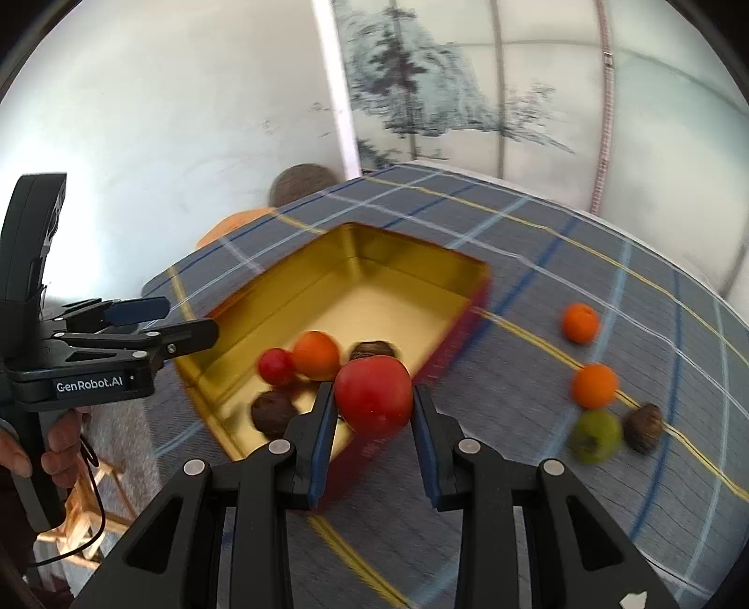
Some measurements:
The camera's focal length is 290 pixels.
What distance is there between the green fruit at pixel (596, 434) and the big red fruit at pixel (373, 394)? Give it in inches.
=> 5.9in
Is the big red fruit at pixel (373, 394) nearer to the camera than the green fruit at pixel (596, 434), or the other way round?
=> the big red fruit
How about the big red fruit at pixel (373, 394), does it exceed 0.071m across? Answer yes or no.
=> no
